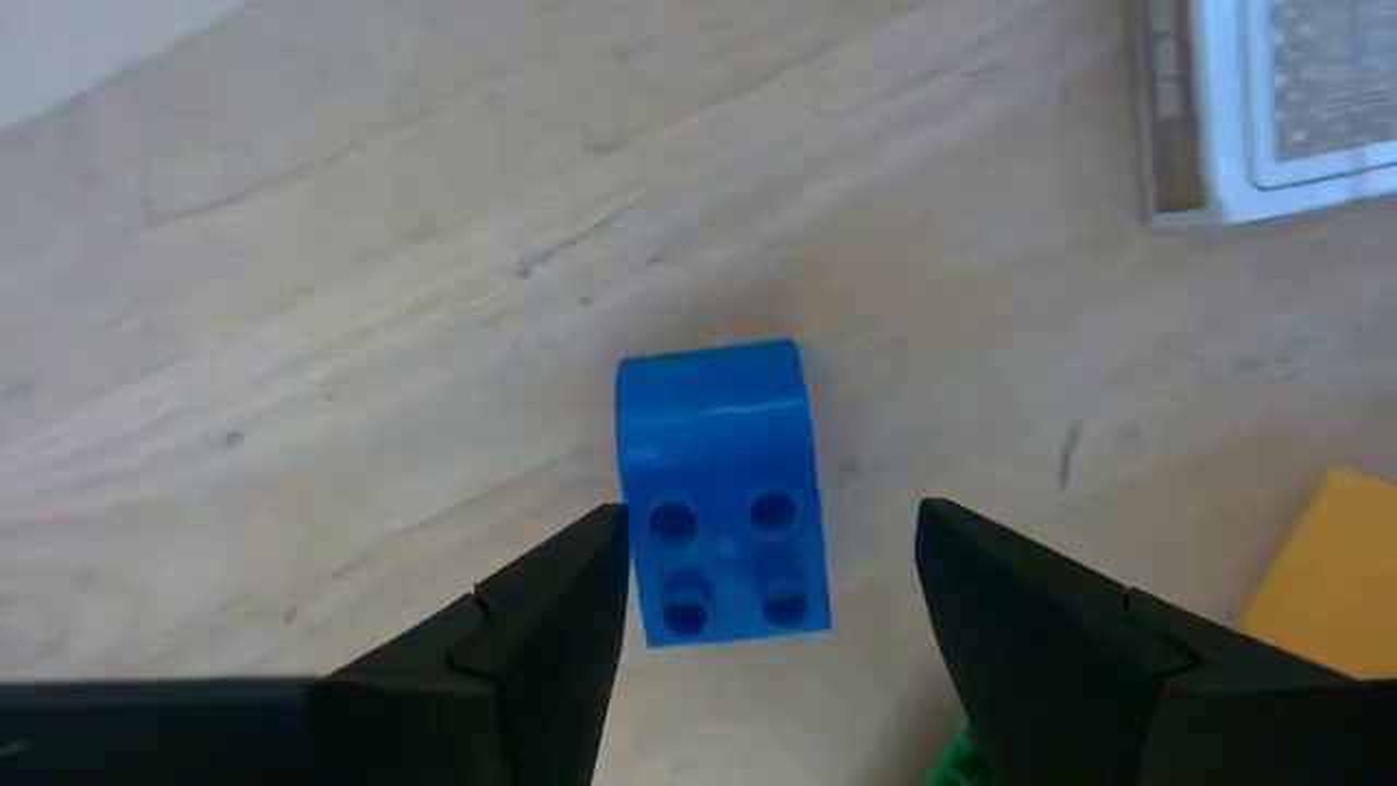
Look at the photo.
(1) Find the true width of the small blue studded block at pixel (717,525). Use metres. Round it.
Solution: ~0.03 metres
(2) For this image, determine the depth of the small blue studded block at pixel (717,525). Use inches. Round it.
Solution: ~4 inches
